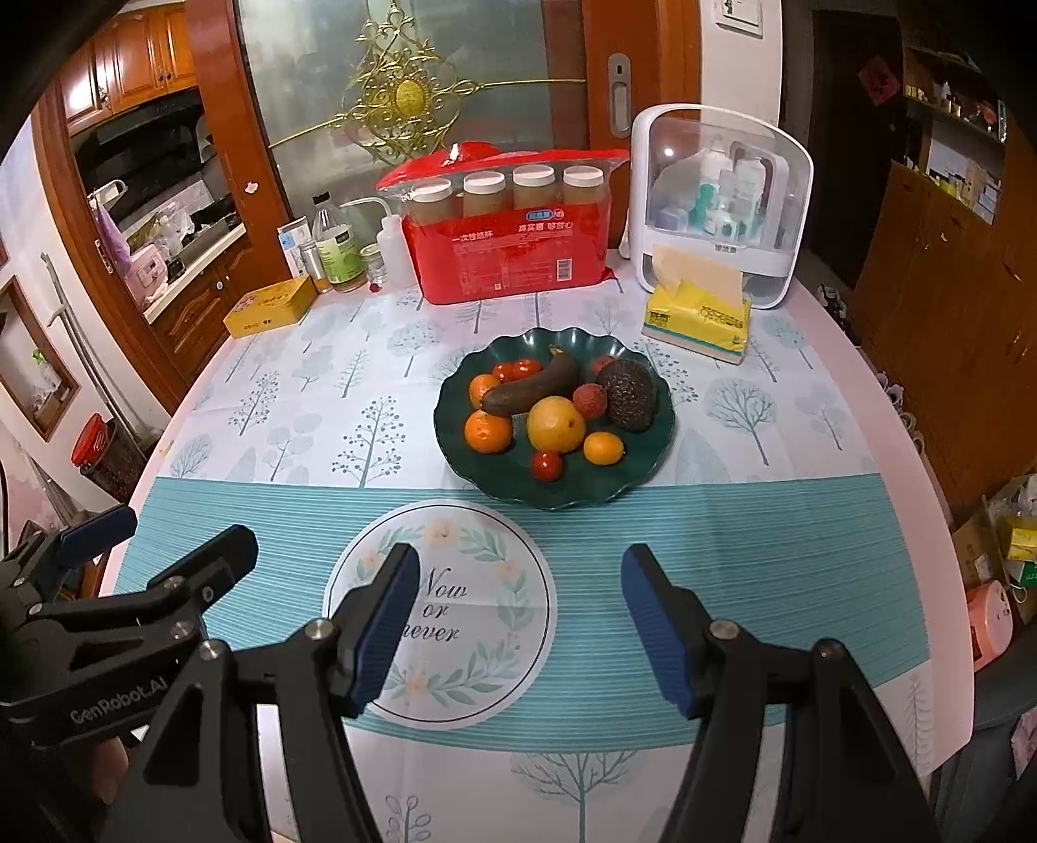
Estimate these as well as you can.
[request] True or false: the dark green scalloped plate seen at (x=502, y=475) is not smaller than the dark avocado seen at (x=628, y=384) in real life?
[reply] true
[request] If the dark green scalloped plate seen at (x=502, y=475) and the dark avocado were each laid flat in a case, which would need the longer case, the dark green scalloped plate seen at (x=502, y=475) or the dark avocado?
[reply] the dark green scalloped plate
